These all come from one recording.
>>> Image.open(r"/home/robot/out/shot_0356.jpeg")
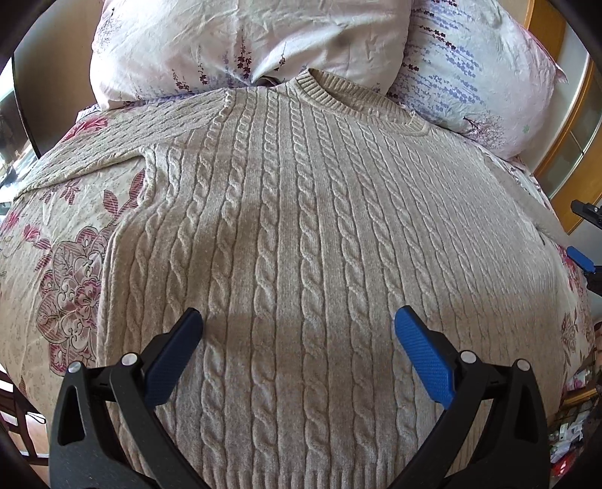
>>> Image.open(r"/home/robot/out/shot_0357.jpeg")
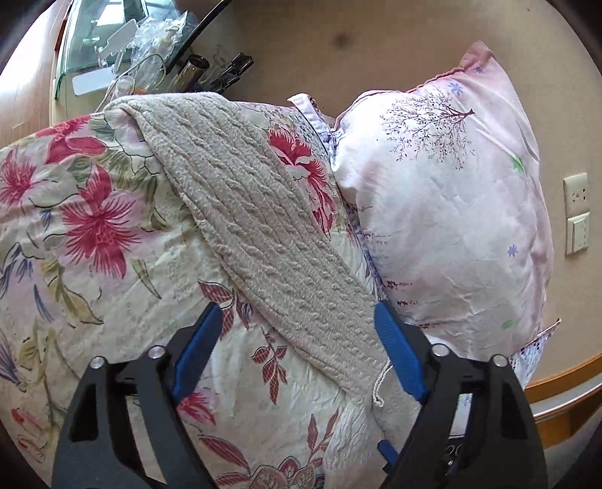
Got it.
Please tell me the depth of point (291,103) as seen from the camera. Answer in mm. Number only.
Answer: 257
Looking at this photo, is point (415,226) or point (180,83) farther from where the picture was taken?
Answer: point (180,83)
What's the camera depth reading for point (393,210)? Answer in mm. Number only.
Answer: 242
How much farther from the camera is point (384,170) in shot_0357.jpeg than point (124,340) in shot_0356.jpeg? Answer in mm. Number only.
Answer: 142
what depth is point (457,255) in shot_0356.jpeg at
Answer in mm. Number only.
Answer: 161
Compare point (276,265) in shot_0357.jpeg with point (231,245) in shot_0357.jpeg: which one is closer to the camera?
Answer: point (231,245) in shot_0357.jpeg
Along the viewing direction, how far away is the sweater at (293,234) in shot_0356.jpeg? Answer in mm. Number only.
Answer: 146
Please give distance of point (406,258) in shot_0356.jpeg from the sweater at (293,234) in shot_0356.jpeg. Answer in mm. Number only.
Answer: 79
